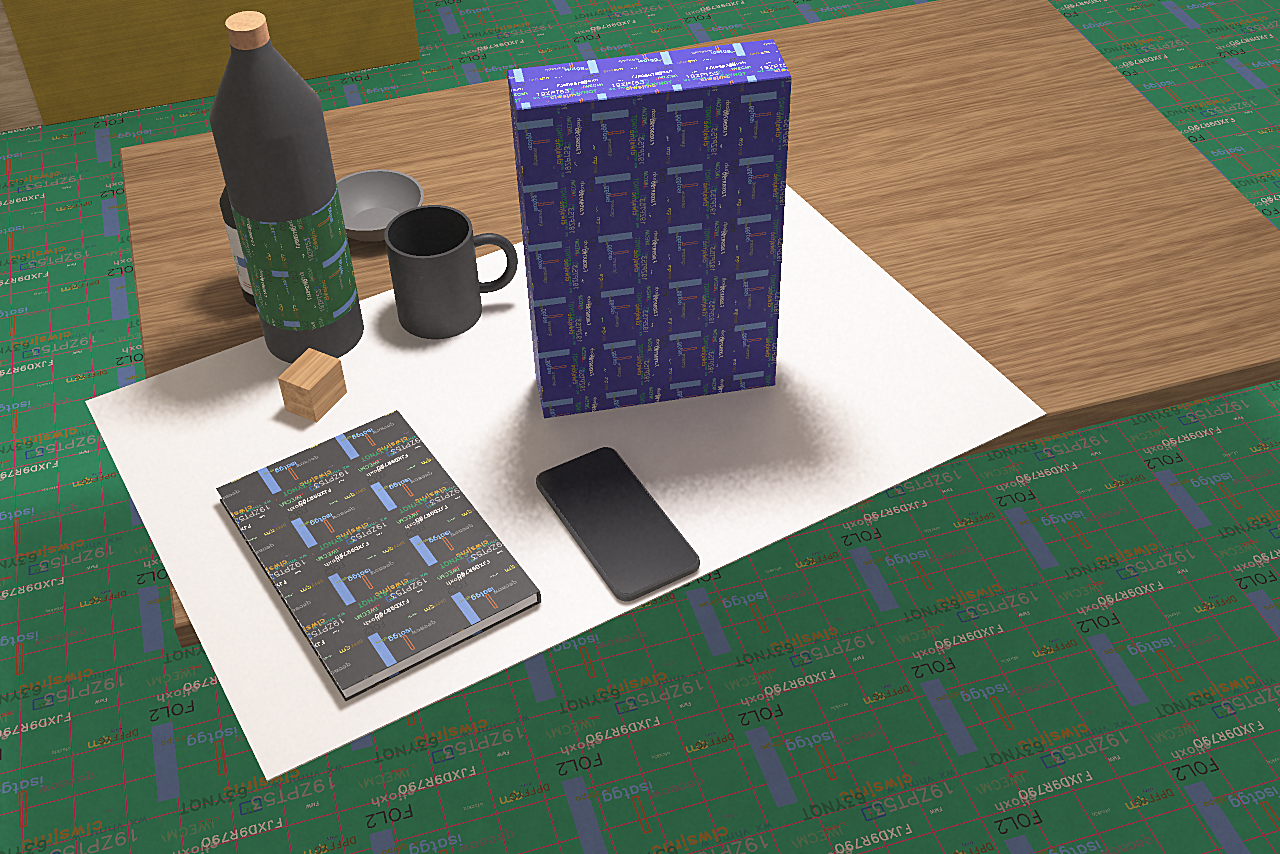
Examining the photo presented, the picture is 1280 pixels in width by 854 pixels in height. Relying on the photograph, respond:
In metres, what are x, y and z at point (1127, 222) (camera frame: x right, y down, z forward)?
(0.467, -0.196, 1.480)

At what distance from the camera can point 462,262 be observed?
1.335 m

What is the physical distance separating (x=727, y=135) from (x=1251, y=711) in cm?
117.7

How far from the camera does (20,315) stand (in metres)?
2.506

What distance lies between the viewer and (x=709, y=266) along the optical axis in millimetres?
1220

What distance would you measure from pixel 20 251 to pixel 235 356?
1459 millimetres

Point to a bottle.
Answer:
(284, 198)

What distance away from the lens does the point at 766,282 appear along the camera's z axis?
1.242 metres

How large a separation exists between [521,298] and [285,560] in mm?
363

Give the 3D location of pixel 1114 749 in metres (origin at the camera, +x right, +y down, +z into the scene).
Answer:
(0.574, 0.390, 1.871)

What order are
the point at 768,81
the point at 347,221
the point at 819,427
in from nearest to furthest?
the point at 768,81
the point at 819,427
the point at 347,221

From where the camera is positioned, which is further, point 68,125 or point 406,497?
point 68,125

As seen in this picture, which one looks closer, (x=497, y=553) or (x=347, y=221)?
(x=497, y=553)

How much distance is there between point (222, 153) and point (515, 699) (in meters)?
0.930

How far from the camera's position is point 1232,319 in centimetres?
137.6

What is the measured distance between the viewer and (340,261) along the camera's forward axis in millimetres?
1309

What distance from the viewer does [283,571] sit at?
3.832 ft

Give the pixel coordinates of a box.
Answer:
[652,222]

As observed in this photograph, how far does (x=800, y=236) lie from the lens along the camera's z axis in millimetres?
1473
